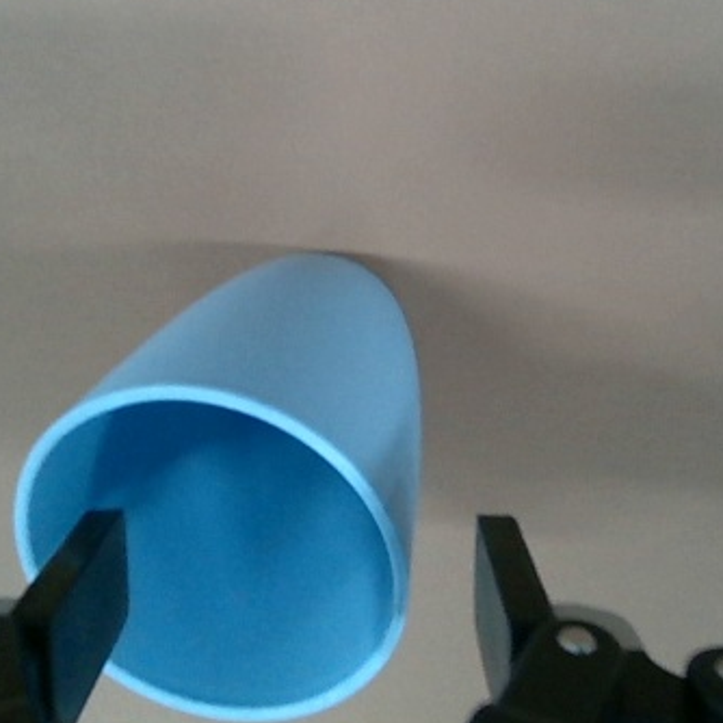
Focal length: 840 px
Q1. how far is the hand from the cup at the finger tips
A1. approx 2.2 inches

